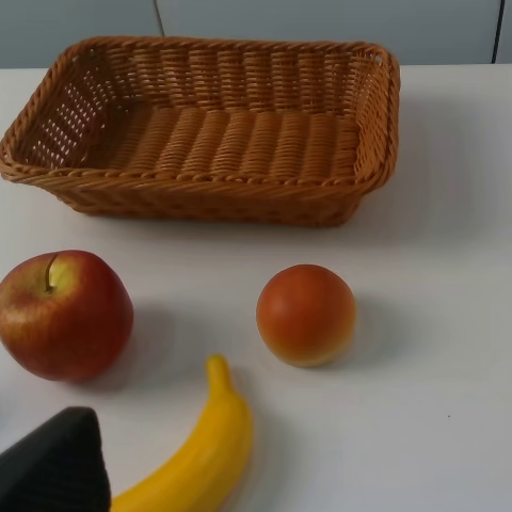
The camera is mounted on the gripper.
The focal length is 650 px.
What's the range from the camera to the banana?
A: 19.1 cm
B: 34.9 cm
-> B
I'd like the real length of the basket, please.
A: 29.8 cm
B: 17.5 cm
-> A
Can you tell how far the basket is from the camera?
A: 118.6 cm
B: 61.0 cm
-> B
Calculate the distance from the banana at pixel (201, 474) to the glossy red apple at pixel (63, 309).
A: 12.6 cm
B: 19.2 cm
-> A
